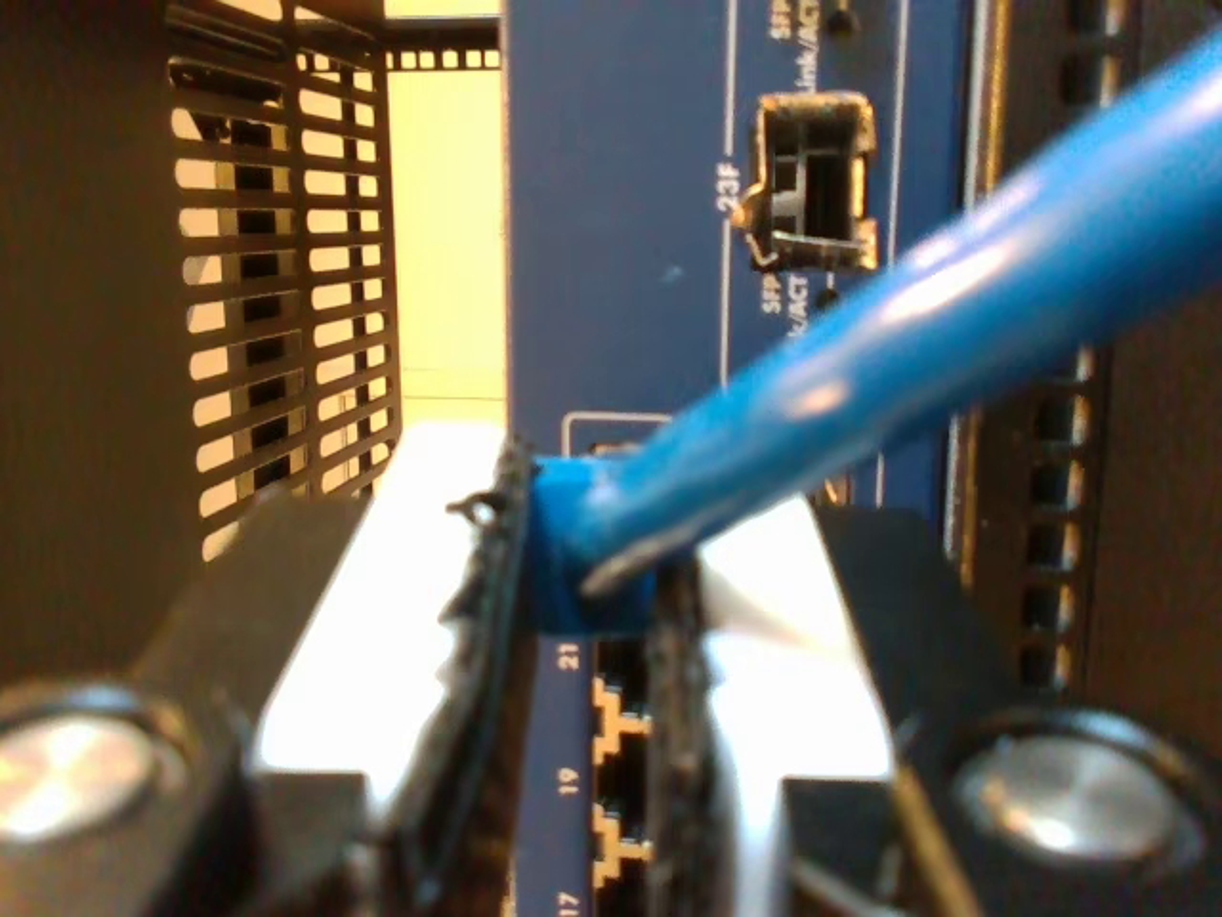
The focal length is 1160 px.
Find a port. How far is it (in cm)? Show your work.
Position in the image: (799, 218)
Edges: (805, 94), (805, 268)
Apparent span = 268 - 94 = 174 px
Physical span ≈ 1.6 cm
Depth = focal length × physical span / apparent span = 1160 × 1.6 / 174 = 10.7 cm
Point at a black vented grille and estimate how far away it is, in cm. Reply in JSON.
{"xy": [277, 96], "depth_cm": 39.7}
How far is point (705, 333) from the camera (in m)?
0.11
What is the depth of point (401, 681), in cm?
7.3
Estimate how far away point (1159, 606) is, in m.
0.10
